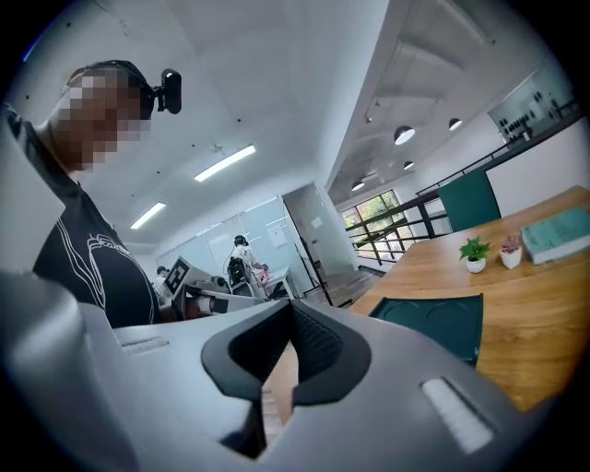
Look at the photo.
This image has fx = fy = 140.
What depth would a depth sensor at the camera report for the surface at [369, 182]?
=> 4.83 meters
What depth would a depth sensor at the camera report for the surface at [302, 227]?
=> 3.78 meters
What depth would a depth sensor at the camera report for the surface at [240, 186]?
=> 3.33 meters
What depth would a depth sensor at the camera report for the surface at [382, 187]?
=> 4.88 meters
